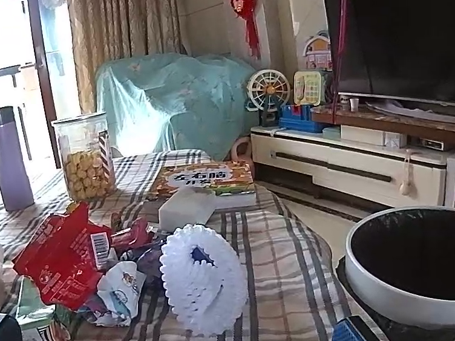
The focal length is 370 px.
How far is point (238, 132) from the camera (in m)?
2.07
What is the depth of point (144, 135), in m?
2.14
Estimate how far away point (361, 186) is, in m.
1.50
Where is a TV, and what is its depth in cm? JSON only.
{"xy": [446, 22], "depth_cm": 103.6}
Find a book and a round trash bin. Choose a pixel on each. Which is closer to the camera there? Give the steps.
Book: at (232, 180), depth ≈ 56.9 cm
Round trash bin: at (420, 265), depth ≈ 37.8 cm
Comparison: 37.8 < 56.9
Closer to the camera: round trash bin
